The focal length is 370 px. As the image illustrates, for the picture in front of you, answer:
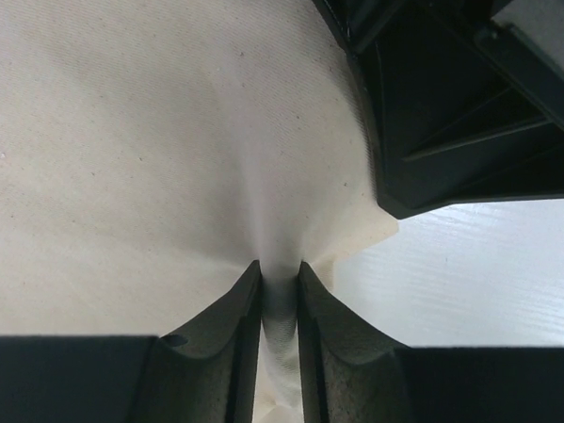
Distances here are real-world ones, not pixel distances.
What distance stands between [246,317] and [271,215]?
54 mm

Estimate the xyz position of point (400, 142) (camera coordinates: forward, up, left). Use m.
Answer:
(0.109, 0.020, -0.035)

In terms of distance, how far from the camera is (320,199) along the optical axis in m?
0.138

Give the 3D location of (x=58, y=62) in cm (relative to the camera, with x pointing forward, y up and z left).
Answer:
(12.1, 4.9, 7.4)

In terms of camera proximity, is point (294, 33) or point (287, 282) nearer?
point (294, 33)

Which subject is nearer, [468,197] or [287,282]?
[468,197]

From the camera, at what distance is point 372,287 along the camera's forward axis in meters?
0.198

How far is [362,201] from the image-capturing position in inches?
5.63

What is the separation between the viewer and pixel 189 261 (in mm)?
155

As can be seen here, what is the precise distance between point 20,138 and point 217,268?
0.088 metres

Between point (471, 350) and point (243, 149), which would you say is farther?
point (243, 149)

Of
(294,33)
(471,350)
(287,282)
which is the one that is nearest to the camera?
(471,350)

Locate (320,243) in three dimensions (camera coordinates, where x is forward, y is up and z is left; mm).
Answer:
(147, -13, -15)

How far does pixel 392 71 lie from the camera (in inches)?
3.47

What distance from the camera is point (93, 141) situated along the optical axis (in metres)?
0.133

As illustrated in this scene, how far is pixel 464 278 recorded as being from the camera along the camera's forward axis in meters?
0.191

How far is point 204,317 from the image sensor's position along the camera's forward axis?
3.54 inches

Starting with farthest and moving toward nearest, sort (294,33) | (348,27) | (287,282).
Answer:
(287,282) → (294,33) → (348,27)

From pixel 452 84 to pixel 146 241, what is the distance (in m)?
0.123

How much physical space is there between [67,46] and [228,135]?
0.058 m

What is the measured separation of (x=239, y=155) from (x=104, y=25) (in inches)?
2.30

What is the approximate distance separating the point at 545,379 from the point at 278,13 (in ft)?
0.367

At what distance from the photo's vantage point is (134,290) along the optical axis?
163 mm
